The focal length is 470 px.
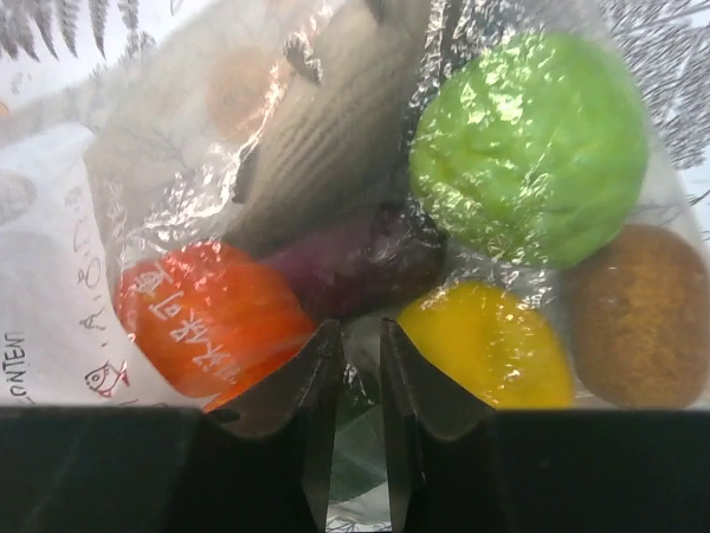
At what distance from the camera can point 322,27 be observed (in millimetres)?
207

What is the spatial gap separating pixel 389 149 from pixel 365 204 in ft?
0.090

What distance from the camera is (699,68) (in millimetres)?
174

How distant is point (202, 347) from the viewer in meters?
0.166

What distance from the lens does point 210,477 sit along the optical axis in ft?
0.116

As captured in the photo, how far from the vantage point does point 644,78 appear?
7.06 inches

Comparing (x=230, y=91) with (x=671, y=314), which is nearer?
(x=671, y=314)

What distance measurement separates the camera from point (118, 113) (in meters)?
0.245

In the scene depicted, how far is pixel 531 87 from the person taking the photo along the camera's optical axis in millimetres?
142

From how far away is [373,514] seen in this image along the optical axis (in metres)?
0.246

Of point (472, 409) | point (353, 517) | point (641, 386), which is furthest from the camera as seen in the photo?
point (353, 517)

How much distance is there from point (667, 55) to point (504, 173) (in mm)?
95

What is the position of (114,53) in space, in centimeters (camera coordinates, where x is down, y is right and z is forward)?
(-10.9, -12.4, 24.0)

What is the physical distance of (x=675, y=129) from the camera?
0.179 meters

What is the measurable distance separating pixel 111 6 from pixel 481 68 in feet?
0.647

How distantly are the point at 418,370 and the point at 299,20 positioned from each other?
0.178 m

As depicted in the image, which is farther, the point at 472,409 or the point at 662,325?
the point at 662,325

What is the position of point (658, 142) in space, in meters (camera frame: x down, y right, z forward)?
(-0.049, 0.121, 0.182)

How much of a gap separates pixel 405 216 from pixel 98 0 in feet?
0.629

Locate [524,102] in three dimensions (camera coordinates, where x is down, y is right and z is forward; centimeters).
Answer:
(-5.0, 5.2, 14.1)

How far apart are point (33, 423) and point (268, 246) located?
0.669 ft

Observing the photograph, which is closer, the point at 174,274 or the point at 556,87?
the point at 556,87

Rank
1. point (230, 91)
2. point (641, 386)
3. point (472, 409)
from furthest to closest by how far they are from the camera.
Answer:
point (230, 91), point (641, 386), point (472, 409)
